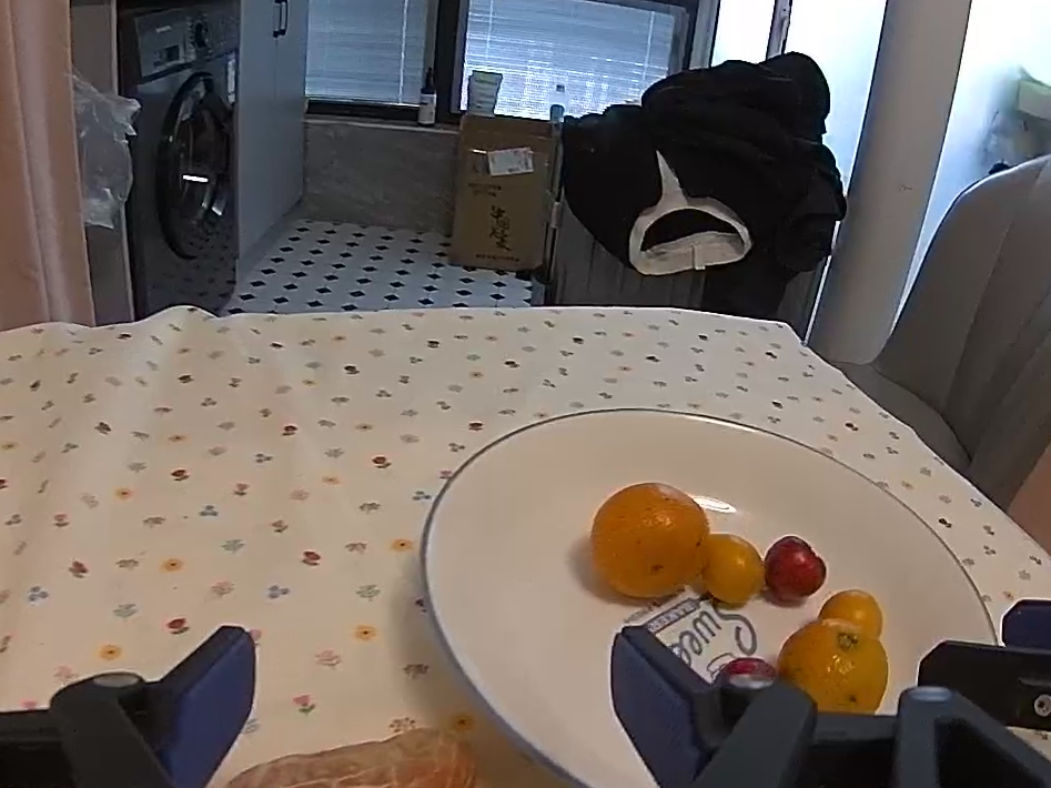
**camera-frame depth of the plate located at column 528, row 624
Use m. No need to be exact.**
0.27 metres

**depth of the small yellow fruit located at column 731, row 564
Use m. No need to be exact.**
0.29 metres

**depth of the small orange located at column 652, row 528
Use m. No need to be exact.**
0.28 metres

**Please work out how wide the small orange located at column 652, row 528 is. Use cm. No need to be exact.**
4 centimetres

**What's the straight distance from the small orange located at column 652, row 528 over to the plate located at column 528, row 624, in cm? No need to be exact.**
5 centimetres

